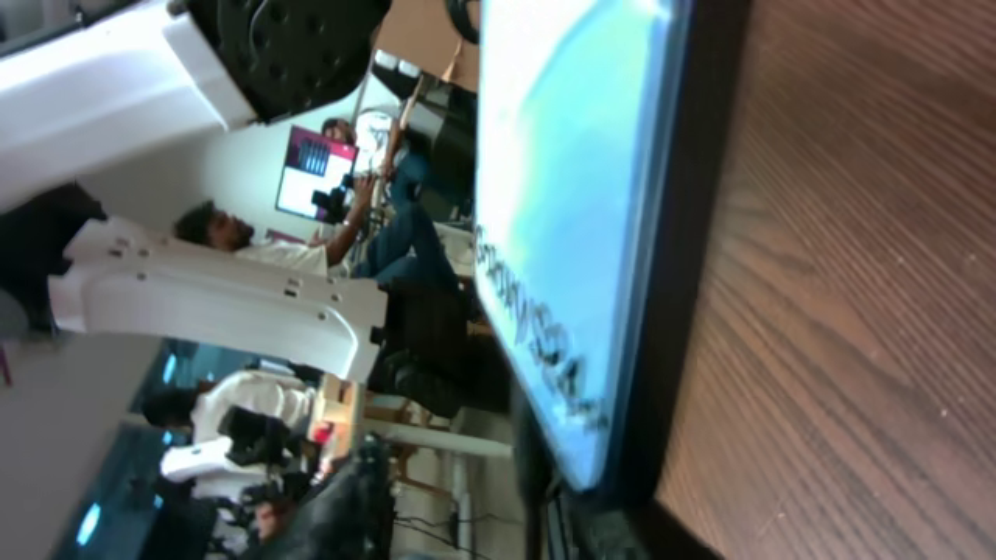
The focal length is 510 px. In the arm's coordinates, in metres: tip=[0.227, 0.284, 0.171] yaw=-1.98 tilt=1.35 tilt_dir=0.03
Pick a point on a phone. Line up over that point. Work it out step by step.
Phone: pixel (576, 234)
Going straight down, the gripper lands: right of the image
Offset right in the image ≈ 0.051 m (measured parallel to the ground, though from here the point appears left of the landing spot)
Offset up in the image ≈ 0.011 m
Image right, in the arm's axes = (cos(yaw), sin(yaw)) = (cos(-1.98), sin(-1.98)) = (-0.398, -0.917)
Image up, in the arm's axes = (-sin(yaw), cos(yaw)) = (0.917, -0.398)
Move = offset right × image right + offset up × image up = 0.051 × (-0.398, -0.917) + 0.011 × (0.917, -0.398) = (-0.010, -0.051) m
Target = tip + move = (0.227, 0.284) + (-0.010, -0.051) = (0.217, 0.233) m
Length of the move = √((-0.010)² + (-0.051)²) = 0.052 m
Already lined up (within 0.02 m)? 0.052 ≥ 0.02, so no
